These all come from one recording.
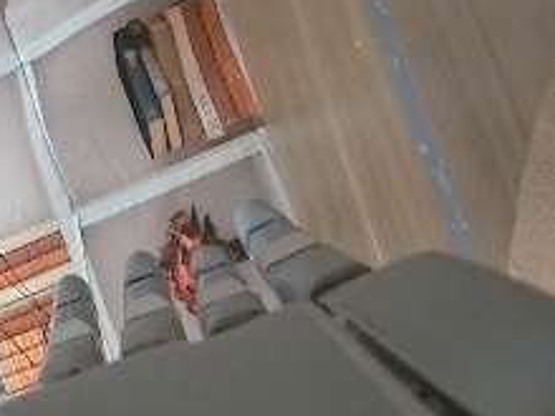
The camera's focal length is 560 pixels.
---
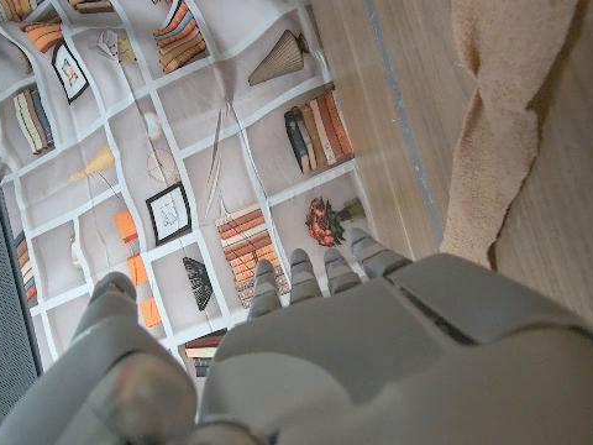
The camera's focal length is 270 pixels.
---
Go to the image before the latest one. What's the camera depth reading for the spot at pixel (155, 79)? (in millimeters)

About 535 millimeters.

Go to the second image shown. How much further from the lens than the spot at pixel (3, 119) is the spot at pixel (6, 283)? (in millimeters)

About 449 millimeters.

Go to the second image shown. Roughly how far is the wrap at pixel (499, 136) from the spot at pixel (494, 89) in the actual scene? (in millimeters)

About 24 millimeters.

